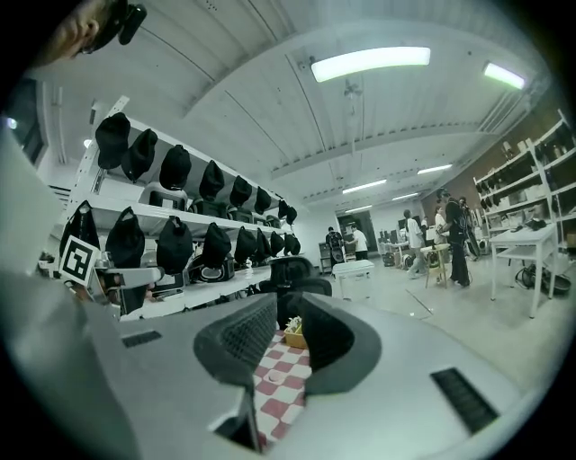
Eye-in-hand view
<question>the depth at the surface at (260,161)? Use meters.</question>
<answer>approximately 2.36 m</answer>
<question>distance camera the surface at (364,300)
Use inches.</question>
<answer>approximately 82 in</answer>
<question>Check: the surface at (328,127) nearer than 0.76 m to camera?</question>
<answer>no</answer>
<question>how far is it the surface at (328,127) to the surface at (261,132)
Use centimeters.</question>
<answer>approximately 100 cm</answer>
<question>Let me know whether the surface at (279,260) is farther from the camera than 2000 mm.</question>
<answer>no</answer>
